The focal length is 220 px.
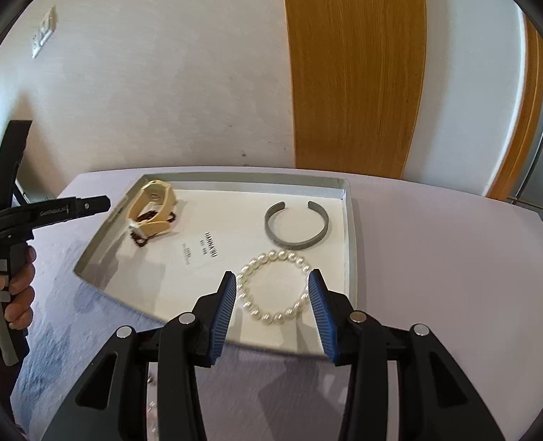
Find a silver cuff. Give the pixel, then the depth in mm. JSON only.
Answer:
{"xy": [298, 236], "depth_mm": 221}

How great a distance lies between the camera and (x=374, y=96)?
208 mm

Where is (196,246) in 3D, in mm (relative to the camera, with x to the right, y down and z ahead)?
(-81, 28, 224)

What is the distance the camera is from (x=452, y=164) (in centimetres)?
24.2

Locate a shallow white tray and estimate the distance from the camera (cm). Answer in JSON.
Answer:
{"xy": [238, 177], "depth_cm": 27.2}

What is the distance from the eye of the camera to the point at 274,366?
0.138m

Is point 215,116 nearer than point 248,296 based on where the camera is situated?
No

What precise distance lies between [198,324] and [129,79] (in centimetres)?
39.6

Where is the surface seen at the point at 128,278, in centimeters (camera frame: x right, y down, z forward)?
(-16.0, 6.4, 20.0)

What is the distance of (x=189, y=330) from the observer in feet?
0.225

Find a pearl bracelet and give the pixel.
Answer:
(273, 255)

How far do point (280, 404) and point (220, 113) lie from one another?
0.348 m

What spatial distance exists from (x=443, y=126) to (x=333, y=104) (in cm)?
16.3

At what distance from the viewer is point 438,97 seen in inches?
7.27

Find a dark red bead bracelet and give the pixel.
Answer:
(141, 241)

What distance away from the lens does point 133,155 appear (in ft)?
1.247

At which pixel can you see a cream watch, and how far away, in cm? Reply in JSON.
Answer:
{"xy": [156, 200], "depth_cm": 27.4}

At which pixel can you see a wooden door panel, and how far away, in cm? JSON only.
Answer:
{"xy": [358, 80], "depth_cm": 20.0}

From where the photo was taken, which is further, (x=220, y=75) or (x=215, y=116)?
(x=215, y=116)

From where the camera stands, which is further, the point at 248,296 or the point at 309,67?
the point at 309,67

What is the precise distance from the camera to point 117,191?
32.8cm

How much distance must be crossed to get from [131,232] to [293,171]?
0.241 meters

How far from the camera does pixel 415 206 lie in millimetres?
238
